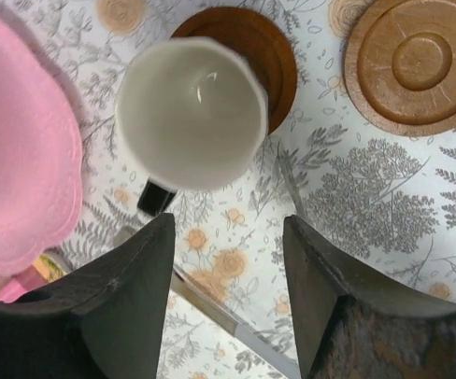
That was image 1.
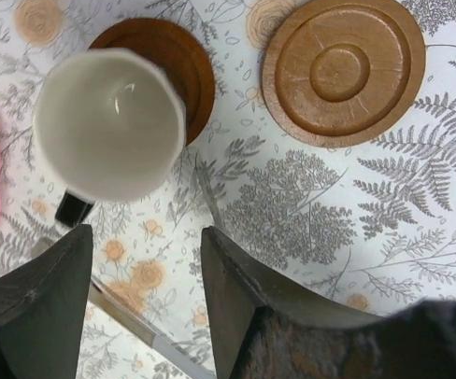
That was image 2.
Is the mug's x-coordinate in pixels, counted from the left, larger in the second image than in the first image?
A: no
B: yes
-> A: no
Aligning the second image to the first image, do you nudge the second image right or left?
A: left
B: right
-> B: right
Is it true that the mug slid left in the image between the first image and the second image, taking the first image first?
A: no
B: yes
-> B: yes
